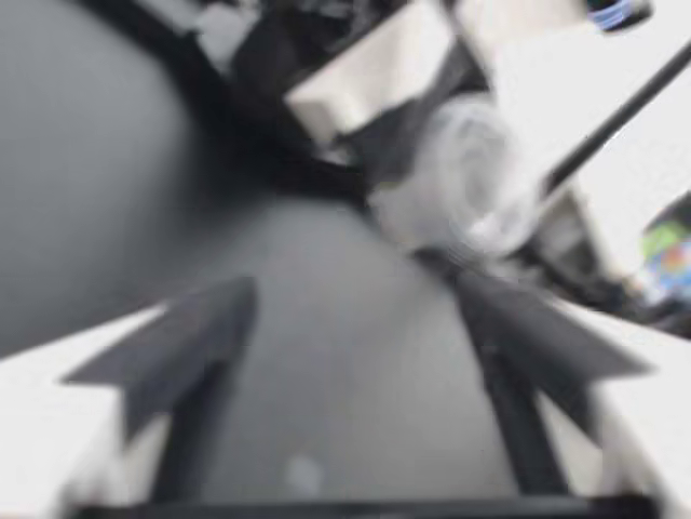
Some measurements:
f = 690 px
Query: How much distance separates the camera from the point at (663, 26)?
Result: About 25.9 inches.
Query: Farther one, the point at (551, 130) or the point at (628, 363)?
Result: The point at (551, 130).
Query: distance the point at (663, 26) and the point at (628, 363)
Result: About 26.8 inches.
